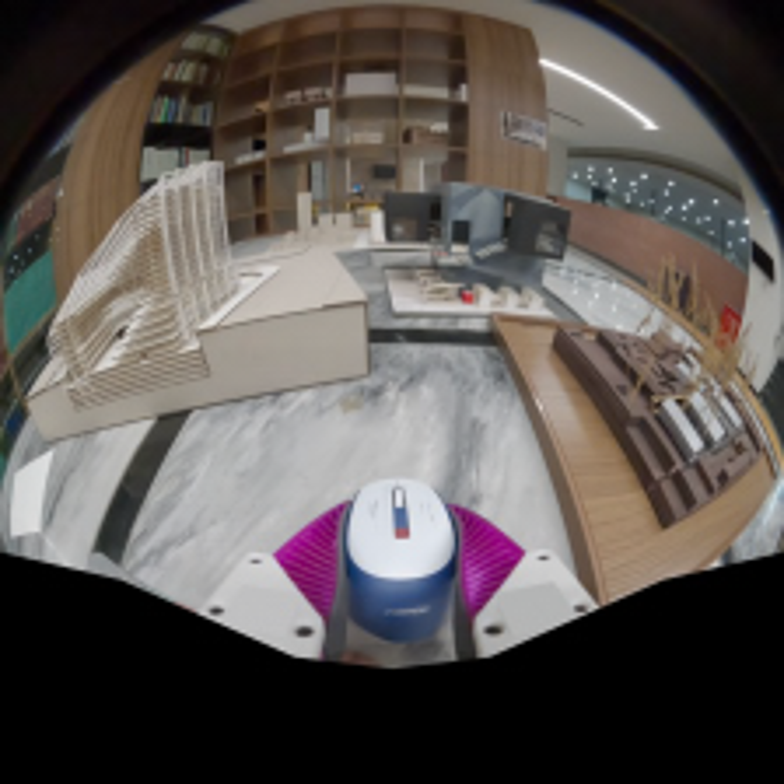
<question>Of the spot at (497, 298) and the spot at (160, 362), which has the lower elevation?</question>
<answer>The spot at (497, 298).</answer>
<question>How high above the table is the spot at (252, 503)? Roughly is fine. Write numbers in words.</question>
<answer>Zero millimetres.</answer>
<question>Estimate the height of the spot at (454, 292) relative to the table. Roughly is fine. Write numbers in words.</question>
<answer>Twenty-three millimetres.</answer>
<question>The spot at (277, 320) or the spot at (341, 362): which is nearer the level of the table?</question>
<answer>The spot at (341, 362).</answer>
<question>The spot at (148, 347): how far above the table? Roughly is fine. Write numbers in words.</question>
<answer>Eighty-one millimetres.</answer>
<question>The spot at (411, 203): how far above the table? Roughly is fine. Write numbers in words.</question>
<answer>One hundred sixty-eight millimetres.</answer>
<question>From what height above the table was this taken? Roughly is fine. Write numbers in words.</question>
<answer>One hundred ninety-two millimetres.</answer>
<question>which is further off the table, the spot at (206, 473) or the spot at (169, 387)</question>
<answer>The spot at (169, 387).</answer>
